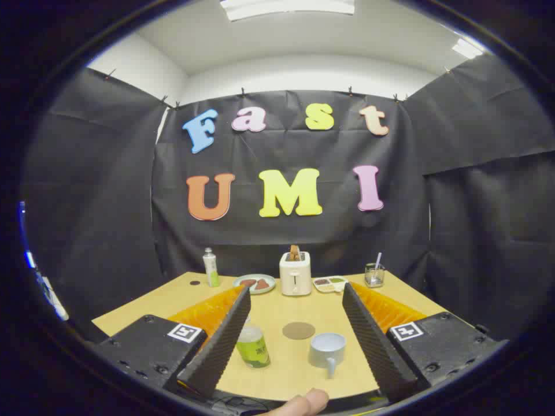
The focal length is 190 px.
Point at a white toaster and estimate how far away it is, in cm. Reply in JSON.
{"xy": [295, 273], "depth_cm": 71.2}
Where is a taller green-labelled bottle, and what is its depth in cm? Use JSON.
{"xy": [211, 267], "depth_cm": 78.4}
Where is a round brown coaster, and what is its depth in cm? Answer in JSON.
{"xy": [299, 330], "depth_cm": 44.8}
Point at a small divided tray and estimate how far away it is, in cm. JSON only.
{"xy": [329, 283], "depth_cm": 79.0}
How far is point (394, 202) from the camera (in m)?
1.006
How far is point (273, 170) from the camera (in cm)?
106.0
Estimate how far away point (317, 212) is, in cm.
102.2
